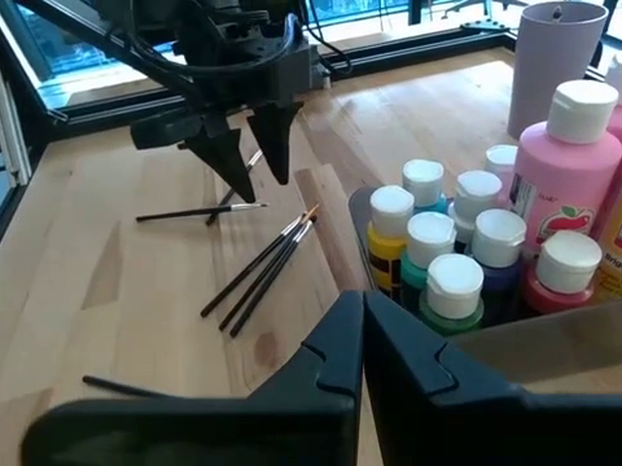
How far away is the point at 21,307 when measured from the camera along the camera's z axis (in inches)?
14.76

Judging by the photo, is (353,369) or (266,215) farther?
(266,215)

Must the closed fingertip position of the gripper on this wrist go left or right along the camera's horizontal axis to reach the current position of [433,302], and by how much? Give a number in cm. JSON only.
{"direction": "right", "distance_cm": 4.9}

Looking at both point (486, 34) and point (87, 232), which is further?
point (486, 34)

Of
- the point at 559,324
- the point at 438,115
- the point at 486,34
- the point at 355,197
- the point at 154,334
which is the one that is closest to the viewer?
the point at 559,324

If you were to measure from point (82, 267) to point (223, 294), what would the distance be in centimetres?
15.5

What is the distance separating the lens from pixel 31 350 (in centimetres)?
33.8

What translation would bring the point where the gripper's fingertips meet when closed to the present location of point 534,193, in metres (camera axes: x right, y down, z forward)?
(0.109, -0.040, 0.117)

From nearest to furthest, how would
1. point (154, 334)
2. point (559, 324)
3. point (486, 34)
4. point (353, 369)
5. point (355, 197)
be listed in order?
1. point (353, 369)
2. point (559, 324)
3. point (355, 197)
4. point (154, 334)
5. point (486, 34)

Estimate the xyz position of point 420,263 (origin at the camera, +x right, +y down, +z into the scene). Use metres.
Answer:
(0.063, 0.018, 0.240)

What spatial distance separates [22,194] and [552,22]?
0.61m

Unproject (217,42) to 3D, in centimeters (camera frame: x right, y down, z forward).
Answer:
(-7.1, -14.5, 32.0)

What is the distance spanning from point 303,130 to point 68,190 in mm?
298

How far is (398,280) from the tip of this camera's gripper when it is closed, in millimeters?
180

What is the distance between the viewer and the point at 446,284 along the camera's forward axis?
0.682ft

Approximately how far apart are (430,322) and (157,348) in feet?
0.69

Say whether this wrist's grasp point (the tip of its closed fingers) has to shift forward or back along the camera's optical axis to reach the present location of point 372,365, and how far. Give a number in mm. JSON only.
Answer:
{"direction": "back", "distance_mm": 22}

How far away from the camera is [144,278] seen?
0.38 meters

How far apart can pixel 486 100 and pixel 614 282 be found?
0.39 meters

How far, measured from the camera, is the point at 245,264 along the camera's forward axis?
0.38 m

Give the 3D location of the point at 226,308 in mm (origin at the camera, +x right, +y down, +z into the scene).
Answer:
(-69, 62, 346)

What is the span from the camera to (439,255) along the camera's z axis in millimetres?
232

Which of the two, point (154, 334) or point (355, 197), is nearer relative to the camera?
point (355, 197)

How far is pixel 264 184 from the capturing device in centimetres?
47.0

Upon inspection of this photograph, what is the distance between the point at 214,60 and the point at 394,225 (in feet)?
0.64

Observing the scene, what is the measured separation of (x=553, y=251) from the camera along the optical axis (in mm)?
214

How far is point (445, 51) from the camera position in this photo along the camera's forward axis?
67.7 cm
